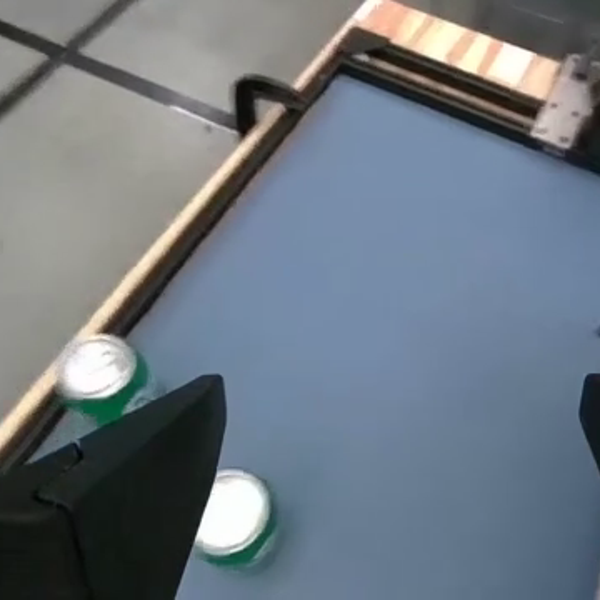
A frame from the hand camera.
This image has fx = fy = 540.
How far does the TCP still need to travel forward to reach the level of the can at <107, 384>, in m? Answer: About 0.27 metres
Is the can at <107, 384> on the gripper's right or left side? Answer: Left
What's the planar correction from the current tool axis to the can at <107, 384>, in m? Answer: Left by 0.20 metres and down by 0.14 metres
